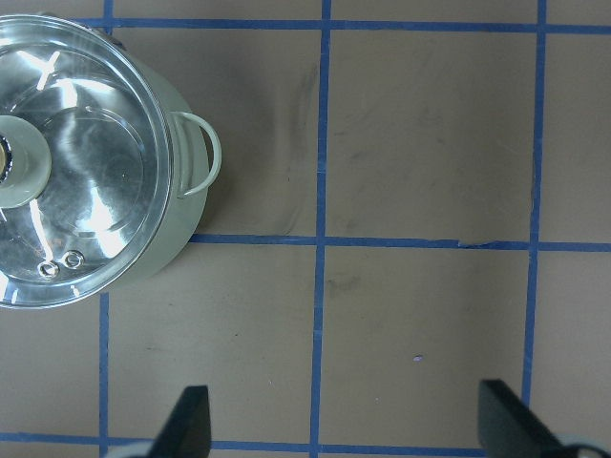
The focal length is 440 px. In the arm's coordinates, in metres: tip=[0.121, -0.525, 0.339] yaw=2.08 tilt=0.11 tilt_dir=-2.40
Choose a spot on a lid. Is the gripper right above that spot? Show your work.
Lid: at (86, 166)
Going straight down, the gripper lands at: (327, 284)
Offset right in the picture: about -0.215 m
Offset up in the picture: about 0.121 m
Picture right, in the arm's axes = (cos(yaw), sin(yaw)) = (cos(2.08), sin(2.08)) = (-0.487, 0.873)
Picture up, in the arm's axes = (-sin(yaw), cos(yaw)) = (-0.873, -0.487)
Move = offset right * picture right + offset up * picture up = -0.215 * (-0.487, 0.873) + 0.121 * (-0.873, -0.487) = (-0.001, -0.247) m
Goal = tip + move = (0.121, -0.525) + (-0.001, -0.247) = (0.120, -0.772) m
Length of the move = sqrt((-0.001)^2 + (-0.247)^2) = 0.247 m
Lined up (within 0.02 m)? 0.247 >= 0.02, so no
